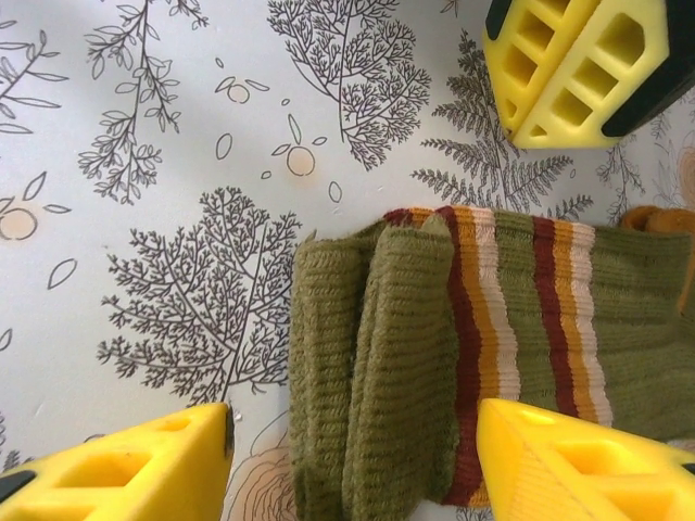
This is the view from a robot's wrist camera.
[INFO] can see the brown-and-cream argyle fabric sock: no
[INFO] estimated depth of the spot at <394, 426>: 11.1 cm
